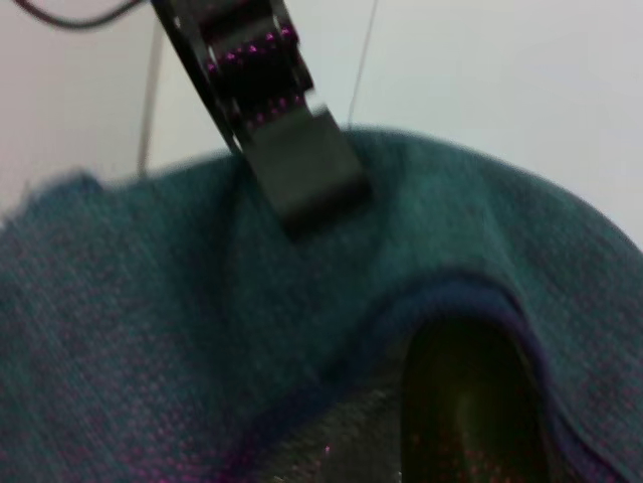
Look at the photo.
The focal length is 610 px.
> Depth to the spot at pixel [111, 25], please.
Close to 1.078 m.
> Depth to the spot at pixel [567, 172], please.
Close to 0.369 m.
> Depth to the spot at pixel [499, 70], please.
Close to 0.415 m.
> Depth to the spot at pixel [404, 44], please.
Close to 0.502 m.
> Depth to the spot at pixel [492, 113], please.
Close to 0.419 m.
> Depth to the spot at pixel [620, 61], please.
Close to 0.339 m.
